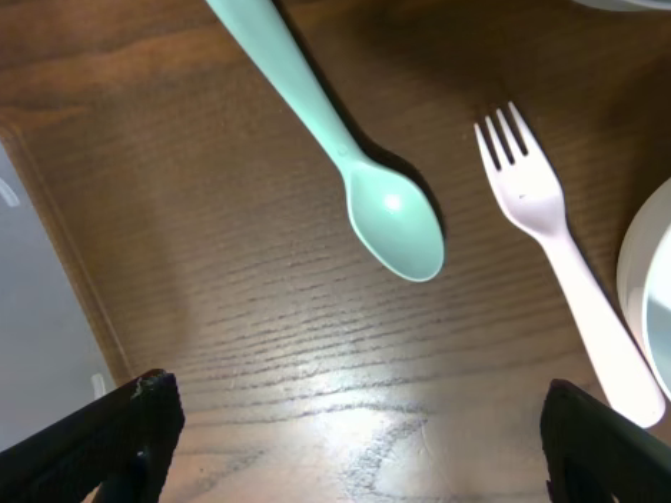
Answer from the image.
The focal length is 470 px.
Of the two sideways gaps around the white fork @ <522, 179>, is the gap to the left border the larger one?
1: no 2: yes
2
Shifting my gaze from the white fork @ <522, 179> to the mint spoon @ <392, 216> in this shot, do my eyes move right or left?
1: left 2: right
1
